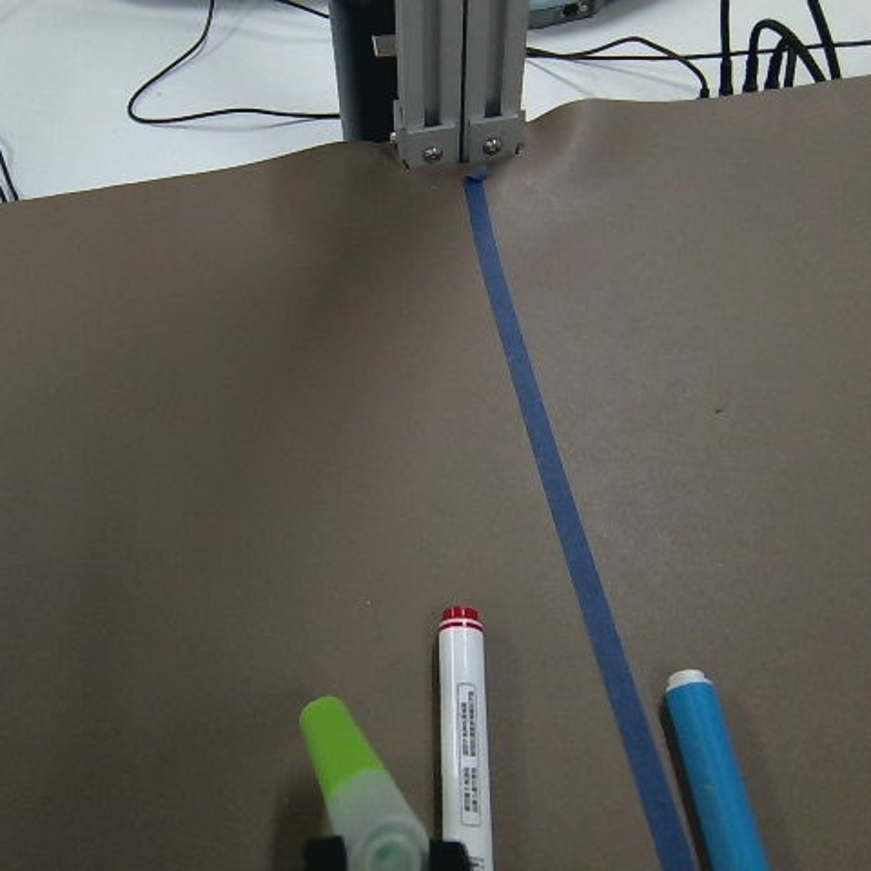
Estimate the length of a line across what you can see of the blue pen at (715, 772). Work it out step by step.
True size ≈ 1.5 cm
Edge pixels: (688, 781), (736, 766)
Apparent size = √((736 - 688)² + (781 - 766)²) = 50 px
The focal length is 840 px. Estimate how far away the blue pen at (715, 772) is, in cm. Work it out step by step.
Depth = focal length · true size / apparent size = 840 · 1.5 / 50 = 25.2 cm
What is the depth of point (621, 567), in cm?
31.6
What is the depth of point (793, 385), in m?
0.354
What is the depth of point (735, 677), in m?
0.287
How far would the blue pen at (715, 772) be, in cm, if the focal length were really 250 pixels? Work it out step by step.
Depth = focal length · true size / apparent size = 250 · 1.5 / 50 = 7.5 cm
